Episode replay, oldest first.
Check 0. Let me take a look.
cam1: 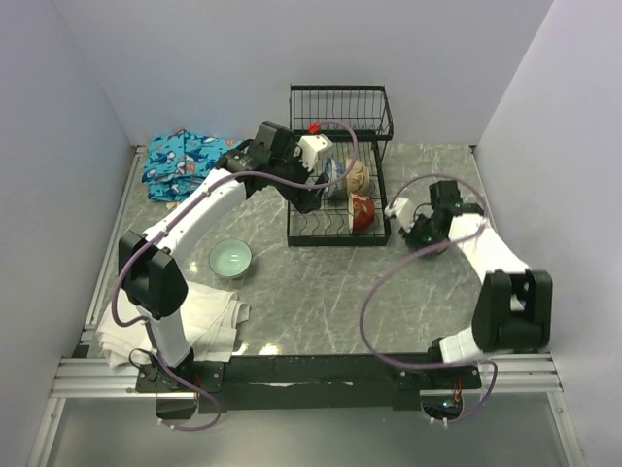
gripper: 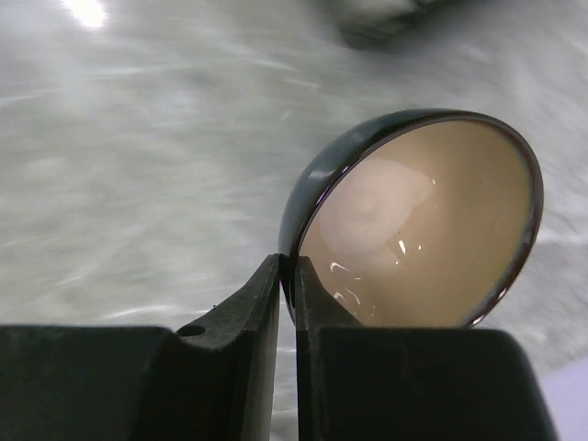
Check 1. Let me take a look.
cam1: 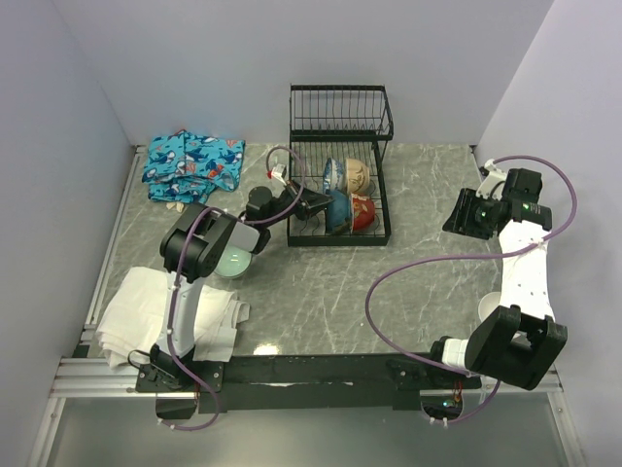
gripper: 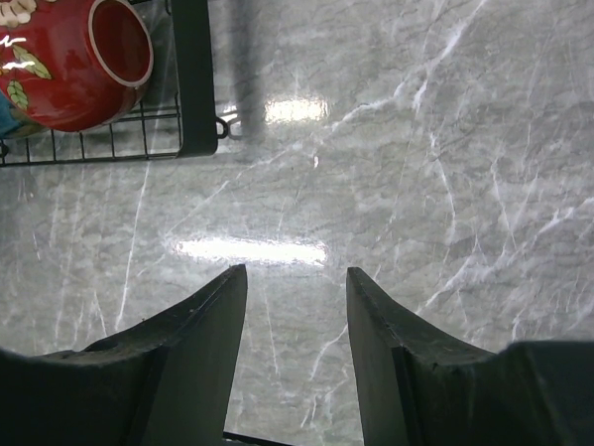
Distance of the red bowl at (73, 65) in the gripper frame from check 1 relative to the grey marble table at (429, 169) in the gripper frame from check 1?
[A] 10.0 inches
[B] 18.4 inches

[A]

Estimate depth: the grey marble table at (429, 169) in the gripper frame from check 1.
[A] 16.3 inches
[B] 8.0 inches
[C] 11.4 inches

[C]

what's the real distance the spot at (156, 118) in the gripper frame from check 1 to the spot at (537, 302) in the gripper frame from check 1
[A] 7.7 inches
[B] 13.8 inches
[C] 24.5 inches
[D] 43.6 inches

[B]

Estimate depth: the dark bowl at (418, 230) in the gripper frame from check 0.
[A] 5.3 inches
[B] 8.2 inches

[B]

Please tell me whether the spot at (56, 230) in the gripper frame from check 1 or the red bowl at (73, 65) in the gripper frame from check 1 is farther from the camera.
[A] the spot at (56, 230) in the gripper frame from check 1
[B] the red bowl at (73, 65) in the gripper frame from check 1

[A]

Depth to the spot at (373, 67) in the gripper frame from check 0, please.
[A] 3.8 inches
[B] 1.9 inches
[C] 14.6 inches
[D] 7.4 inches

[D]

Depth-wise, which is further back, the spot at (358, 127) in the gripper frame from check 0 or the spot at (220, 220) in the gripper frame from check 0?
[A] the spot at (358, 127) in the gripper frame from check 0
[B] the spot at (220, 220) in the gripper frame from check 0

[B]

